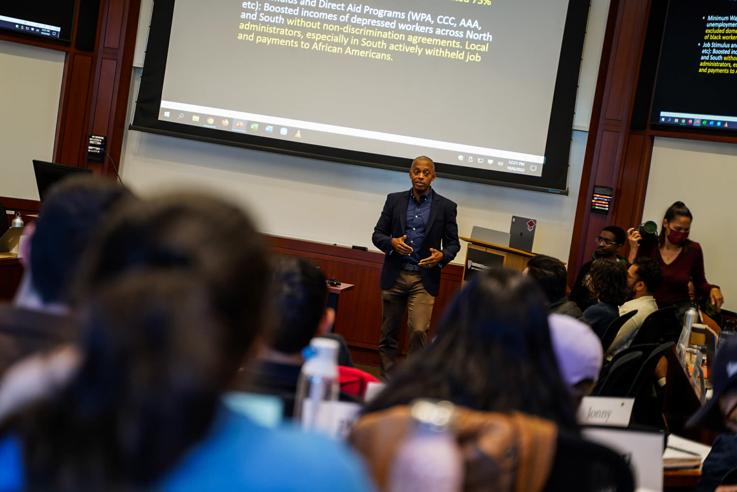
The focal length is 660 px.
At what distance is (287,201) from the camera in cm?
662

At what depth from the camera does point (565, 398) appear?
1.29 meters

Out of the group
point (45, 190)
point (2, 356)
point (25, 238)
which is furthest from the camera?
point (45, 190)

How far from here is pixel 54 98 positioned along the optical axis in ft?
21.5

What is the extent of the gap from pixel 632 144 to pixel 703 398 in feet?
12.6

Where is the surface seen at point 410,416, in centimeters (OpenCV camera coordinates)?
(6, 26, 102)

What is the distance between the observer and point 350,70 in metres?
6.33

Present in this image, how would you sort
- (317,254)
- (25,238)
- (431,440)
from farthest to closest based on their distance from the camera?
(317,254), (25,238), (431,440)

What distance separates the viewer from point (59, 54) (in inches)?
257

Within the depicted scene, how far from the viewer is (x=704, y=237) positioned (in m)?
6.04

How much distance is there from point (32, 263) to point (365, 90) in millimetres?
5148

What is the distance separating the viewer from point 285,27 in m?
6.32

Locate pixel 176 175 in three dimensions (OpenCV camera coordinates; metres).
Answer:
(-1.93, -0.71, 6.68)

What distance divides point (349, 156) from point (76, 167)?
99.8 inches

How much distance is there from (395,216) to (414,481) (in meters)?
4.36

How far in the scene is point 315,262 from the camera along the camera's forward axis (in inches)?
245

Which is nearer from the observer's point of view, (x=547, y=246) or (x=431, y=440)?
(x=431, y=440)

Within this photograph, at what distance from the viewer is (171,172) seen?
6.70 metres

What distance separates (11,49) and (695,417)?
22.3ft

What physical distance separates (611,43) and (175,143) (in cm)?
431

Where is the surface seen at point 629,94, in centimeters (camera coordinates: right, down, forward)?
(239, -139, 607)

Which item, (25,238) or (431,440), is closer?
(431,440)

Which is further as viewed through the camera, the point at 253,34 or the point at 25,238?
the point at 253,34
